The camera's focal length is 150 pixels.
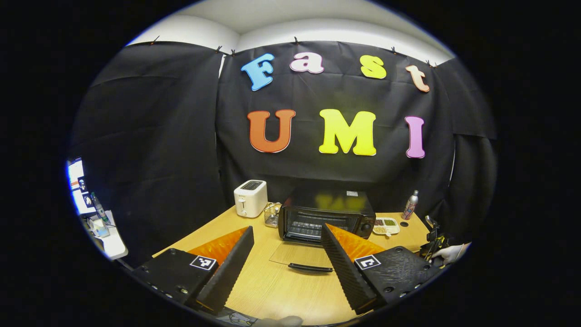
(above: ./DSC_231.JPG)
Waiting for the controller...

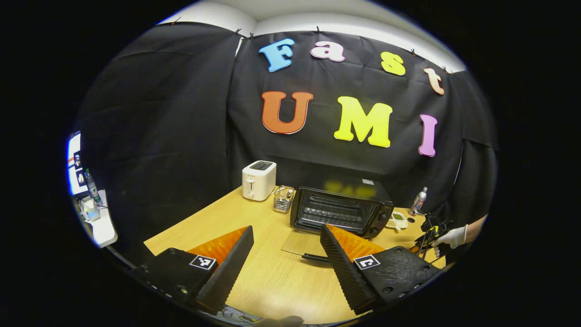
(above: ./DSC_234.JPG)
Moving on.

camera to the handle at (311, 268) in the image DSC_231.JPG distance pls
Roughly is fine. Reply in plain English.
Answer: The handle at (311, 268) in the image DSC_231.JPG lies at roughly 34 cm from the camera.
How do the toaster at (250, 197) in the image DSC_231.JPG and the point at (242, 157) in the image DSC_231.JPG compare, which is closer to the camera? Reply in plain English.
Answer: Between the point at (242, 157) in the image DSC_231.JPG and the toaster at (250, 197) in the image DSC_231.JPG, the nearer to the camera turns out to be the toaster at (250, 197) in the image DSC_231.JPG.
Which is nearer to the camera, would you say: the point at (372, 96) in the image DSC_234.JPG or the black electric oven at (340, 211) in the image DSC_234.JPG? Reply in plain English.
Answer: Looking at the point at (372, 96) in the image DSC_234.JPG and the black electric oven at (340, 211) in the image DSC_234.JPG, what sits nearer the lens is the black electric oven at (340, 211) in the image DSC_234.JPG.
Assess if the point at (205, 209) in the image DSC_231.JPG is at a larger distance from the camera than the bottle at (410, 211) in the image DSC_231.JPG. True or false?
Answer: true
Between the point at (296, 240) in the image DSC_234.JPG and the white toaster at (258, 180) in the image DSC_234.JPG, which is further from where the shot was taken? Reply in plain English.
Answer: As for the white toaster at (258, 180) in the image DSC_234.JPG and the point at (296, 240) in the image DSC_234.JPG, the farther away is the white toaster at (258, 180) in the image DSC_234.JPG.
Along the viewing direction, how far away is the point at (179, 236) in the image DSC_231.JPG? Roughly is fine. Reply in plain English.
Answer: The distance from the camera to the point at (179, 236) in the image DSC_231.JPG is 63 cm.
